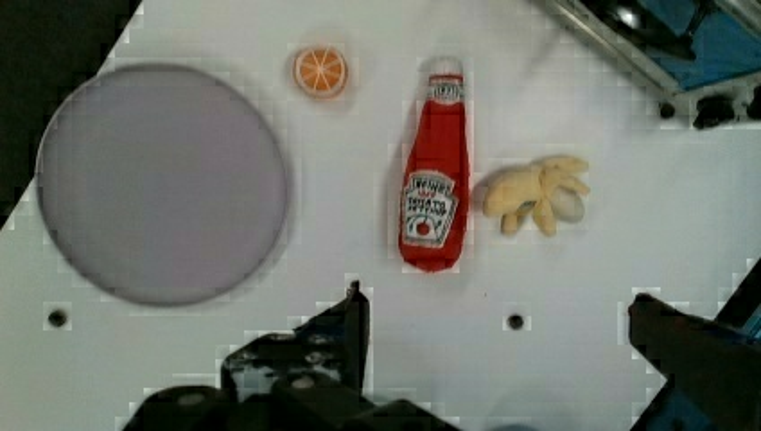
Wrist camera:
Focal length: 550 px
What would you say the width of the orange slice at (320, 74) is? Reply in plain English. I'd estimate 46 millimeters.
